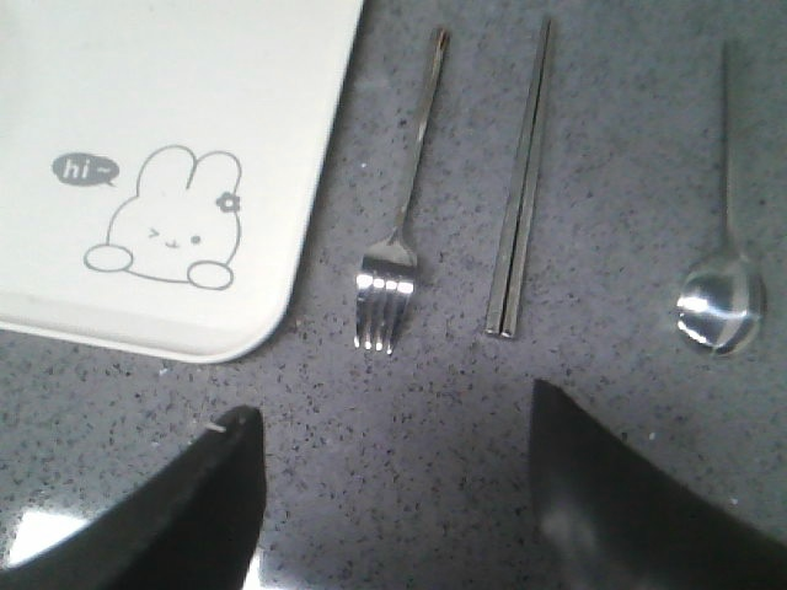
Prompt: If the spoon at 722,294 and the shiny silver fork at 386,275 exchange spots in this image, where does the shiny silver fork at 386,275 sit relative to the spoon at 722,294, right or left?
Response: right

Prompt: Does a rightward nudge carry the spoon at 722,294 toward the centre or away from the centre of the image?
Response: away from the centre

